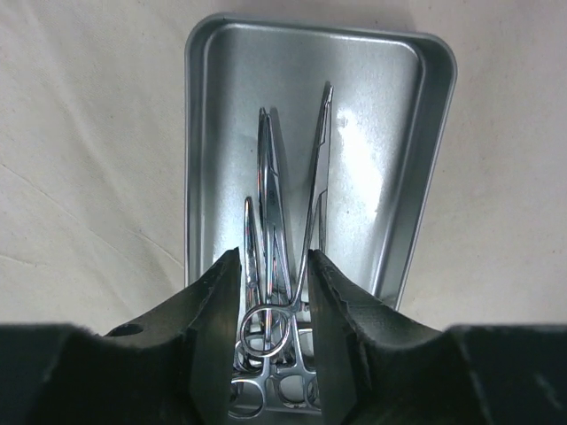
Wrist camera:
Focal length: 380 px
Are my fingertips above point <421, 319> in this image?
Yes
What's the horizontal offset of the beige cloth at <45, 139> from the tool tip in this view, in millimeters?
96 millimeters to the left
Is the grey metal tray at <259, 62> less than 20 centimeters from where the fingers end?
Yes
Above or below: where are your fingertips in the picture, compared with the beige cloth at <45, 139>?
Below
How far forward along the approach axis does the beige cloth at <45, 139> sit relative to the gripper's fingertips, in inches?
1.7 inches
